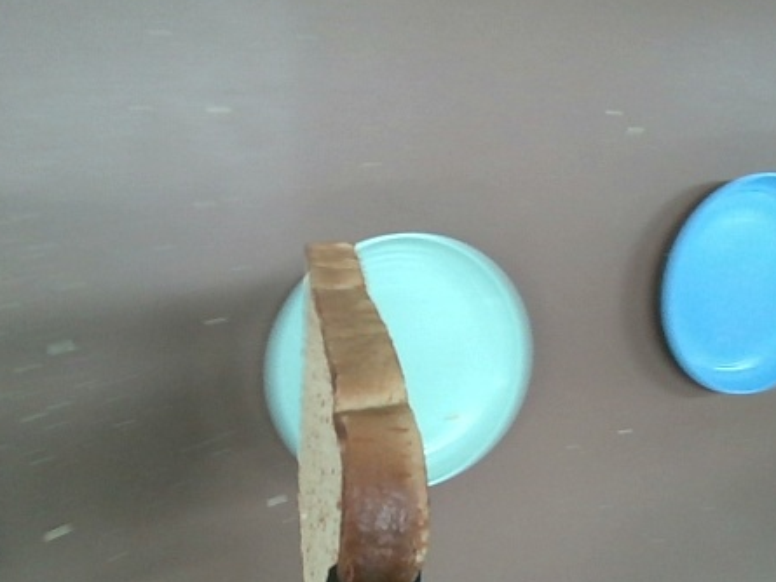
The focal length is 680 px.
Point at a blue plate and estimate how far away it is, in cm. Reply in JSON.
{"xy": [755, 269], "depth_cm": 60.2}
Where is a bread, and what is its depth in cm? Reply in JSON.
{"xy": [361, 460], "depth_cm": 14.0}
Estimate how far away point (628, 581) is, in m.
0.649
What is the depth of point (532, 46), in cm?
50.9
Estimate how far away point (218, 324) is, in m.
0.482
